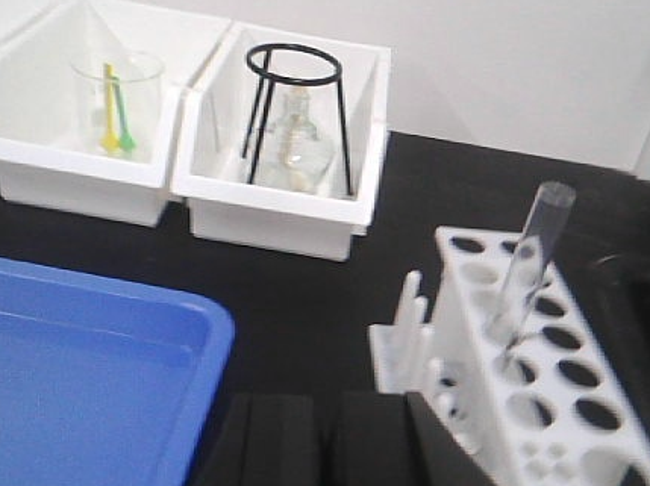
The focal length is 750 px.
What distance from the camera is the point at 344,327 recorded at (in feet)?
1.807

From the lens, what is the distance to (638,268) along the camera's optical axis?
674 mm

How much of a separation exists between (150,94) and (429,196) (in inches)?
10.99

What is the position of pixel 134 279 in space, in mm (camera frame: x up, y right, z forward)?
(-28, -143, 566)

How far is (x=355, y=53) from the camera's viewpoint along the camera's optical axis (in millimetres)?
736

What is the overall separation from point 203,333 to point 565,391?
9.09 inches

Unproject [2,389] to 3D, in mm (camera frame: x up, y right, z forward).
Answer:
(-90, -196, 458)

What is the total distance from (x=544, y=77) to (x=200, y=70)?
14.70 inches

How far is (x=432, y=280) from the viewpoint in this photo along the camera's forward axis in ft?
2.020

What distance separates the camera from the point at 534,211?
37.7cm

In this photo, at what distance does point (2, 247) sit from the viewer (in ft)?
1.891

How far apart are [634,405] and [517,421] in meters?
0.205

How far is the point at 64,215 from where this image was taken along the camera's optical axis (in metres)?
0.622

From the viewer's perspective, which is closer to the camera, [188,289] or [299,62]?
[188,289]

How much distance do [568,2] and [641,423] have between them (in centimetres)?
43.8

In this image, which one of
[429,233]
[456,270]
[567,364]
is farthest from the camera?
[429,233]

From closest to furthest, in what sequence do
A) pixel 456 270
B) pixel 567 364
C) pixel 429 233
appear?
pixel 567 364, pixel 456 270, pixel 429 233

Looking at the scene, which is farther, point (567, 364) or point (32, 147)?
point (32, 147)

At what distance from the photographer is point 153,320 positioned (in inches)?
19.85

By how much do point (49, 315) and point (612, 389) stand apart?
14.05 inches

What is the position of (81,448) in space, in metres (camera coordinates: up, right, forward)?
(-0.118, -0.139, 0.429)

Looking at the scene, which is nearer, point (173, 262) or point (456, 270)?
point (456, 270)

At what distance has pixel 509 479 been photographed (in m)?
0.343
